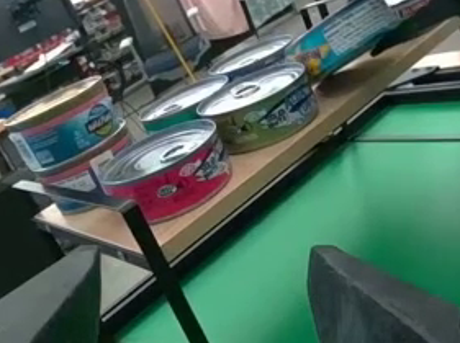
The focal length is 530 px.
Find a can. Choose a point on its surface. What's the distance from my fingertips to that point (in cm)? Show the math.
Where the fingertips would meet: pixel (207, 267), depth ≈ 11.0 cm
Can: pixel (171, 170), depth ≈ 31.7 cm
Forward = object depth - fingertip depth = 31.7 - 11.0 = 20.7 cm
Right of the fingertips ≈ -0.3 cm
Down from the fingertips ≈ -2.2 cm
Total distance = √(forward² + right² + down²) = √(20.7² + (-0.3)² + (-2.2)²) = 20.8 cm
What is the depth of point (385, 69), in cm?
40.4
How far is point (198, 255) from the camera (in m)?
0.575
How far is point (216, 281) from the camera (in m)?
0.525
